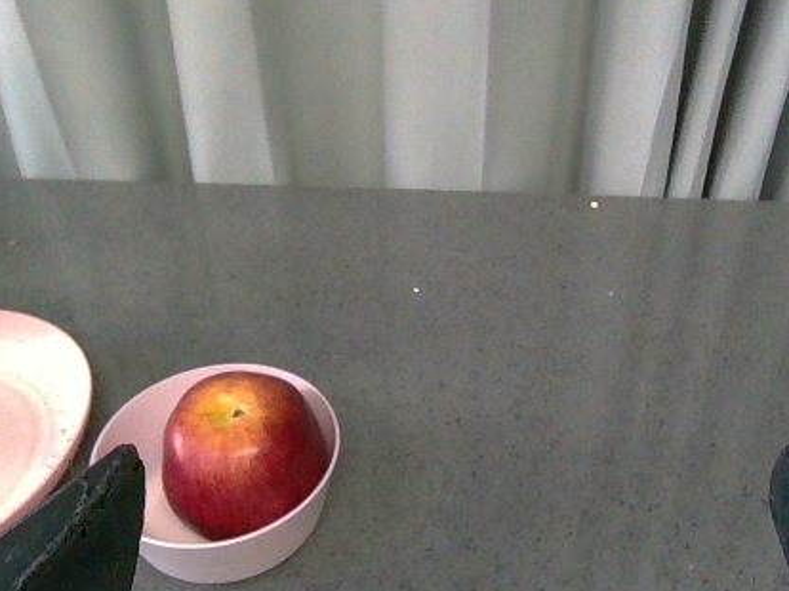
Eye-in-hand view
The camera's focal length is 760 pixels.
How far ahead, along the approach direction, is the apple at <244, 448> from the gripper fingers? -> 7.3 inches
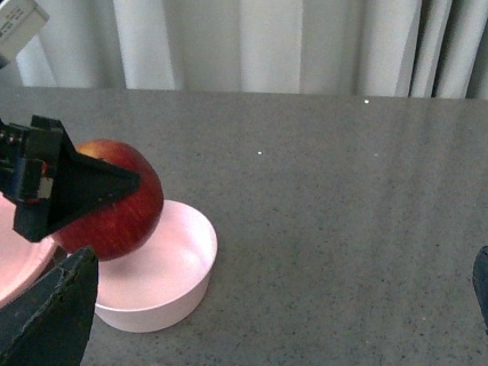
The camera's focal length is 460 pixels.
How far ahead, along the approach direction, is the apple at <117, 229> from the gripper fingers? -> 6.9 inches
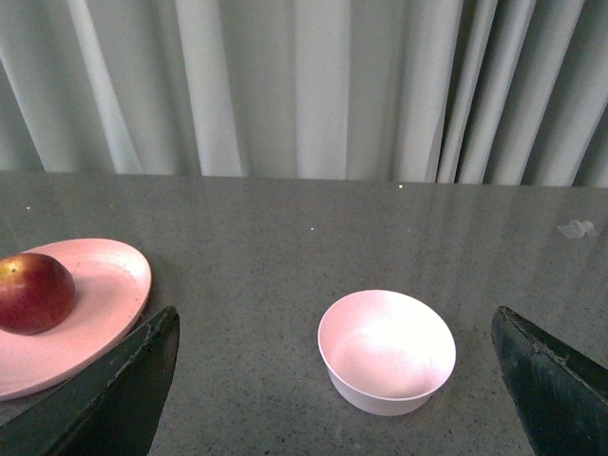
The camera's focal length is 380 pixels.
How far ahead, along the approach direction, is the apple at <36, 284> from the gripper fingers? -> 8.7 inches
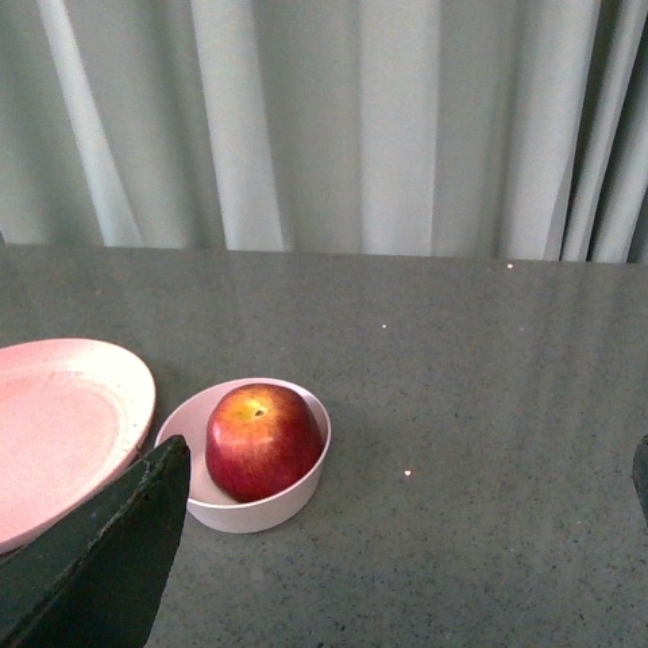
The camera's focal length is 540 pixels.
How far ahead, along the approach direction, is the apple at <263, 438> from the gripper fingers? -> 7.3 inches
